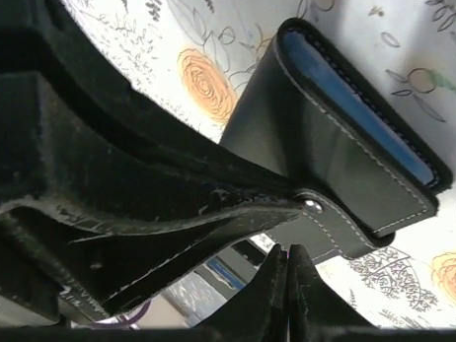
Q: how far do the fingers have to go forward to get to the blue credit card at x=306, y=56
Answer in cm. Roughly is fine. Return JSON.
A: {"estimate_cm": 4}
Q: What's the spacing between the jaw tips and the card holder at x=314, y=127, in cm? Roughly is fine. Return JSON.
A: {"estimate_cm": 4}
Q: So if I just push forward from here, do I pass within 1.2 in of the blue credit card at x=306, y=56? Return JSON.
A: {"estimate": false}
